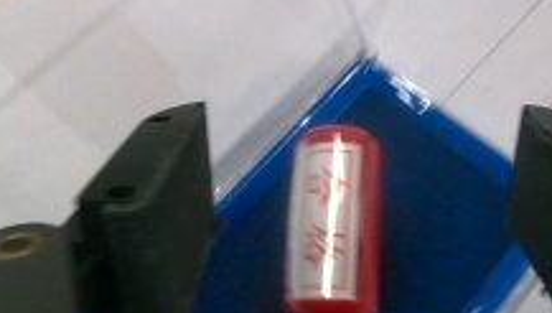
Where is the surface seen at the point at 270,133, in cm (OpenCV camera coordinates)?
(-0.1, -0.8, 19.2)

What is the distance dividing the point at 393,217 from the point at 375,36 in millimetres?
75

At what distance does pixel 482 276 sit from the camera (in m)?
0.151

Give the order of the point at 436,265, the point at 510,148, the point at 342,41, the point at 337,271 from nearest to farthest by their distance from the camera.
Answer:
the point at 337,271
the point at 436,265
the point at 510,148
the point at 342,41

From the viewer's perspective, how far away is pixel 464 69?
0.195 meters

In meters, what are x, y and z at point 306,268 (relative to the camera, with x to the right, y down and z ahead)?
(0.008, 0.027, 0.131)

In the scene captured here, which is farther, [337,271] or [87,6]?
[87,6]

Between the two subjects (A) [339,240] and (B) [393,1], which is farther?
(B) [393,1]

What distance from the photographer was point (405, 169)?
0.549 ft

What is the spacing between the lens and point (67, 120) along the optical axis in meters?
0.201

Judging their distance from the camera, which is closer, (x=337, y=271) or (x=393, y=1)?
(x=337, y=271)

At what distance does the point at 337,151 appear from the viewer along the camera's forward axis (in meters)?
0.140

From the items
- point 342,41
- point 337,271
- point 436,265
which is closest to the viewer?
point 337,271

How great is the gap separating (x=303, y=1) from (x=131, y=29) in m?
0.065

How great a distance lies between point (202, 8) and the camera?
215 millimetres

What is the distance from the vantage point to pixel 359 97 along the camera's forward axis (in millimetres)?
178

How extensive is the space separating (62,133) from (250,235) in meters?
0.082

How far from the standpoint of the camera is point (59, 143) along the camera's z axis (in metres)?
0.198

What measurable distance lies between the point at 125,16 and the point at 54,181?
0.068 meters

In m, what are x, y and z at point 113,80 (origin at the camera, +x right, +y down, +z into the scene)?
(-0.058, -0.027, 0.206)

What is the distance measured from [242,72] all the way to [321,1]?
4.2 centimetres

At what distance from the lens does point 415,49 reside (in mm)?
200

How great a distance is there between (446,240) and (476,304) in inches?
0.79
